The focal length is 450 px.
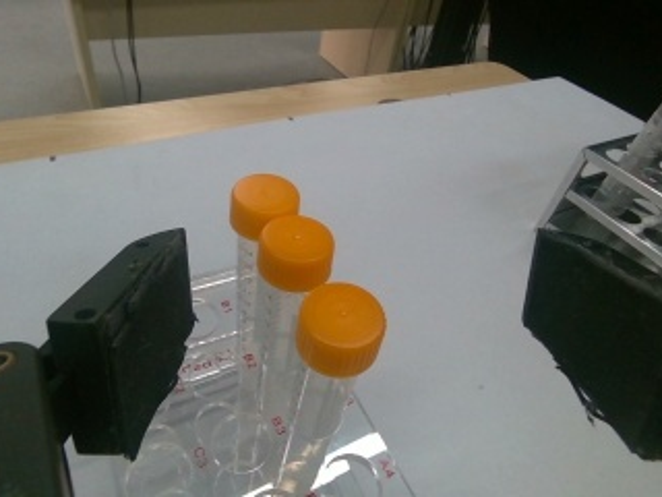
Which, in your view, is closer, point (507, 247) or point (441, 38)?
point (507, 247)

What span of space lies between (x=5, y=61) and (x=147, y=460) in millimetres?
2338

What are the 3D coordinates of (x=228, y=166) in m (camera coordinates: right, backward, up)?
(-0.080, -0.346, 0.063)

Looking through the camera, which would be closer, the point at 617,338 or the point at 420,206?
the point at 617,338

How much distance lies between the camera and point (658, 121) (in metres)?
0.284

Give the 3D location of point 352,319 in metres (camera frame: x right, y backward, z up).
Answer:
(0.005, -0.104, -0.016)

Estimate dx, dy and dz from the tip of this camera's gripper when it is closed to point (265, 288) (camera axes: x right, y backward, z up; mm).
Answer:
(-24, -15, -9)

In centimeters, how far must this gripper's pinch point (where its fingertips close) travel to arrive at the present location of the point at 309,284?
1.5

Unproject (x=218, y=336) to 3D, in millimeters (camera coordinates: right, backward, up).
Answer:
(-39, -154, -30)

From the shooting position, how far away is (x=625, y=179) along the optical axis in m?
0.280

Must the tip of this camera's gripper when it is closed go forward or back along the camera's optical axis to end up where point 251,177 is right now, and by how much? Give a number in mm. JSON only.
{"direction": "forward", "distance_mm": 26}

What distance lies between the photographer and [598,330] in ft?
0.267

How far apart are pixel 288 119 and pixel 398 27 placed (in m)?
1.540

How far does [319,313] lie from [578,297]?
0.173ft

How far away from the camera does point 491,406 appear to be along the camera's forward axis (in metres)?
0.231

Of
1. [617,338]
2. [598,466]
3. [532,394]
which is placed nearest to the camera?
[617,338]

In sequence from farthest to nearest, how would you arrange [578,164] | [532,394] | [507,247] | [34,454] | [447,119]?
[447,119]
[507,247]
[578,164]
[532,394]
[34,454]

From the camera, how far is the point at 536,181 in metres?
0.400

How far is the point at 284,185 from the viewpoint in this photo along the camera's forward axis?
0.452 feet

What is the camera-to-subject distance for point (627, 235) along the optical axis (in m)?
0.285

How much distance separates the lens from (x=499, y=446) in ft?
0.711

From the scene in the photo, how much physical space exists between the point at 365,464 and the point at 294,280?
0.061 m

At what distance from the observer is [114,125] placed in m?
0.400

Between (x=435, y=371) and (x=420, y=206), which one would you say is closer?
(x=435, y=371)

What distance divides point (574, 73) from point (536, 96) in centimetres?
82.4

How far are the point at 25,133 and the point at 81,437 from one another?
15.63 inches

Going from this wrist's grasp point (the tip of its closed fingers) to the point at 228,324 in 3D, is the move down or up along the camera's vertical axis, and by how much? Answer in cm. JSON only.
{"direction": "down", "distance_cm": 2.5}
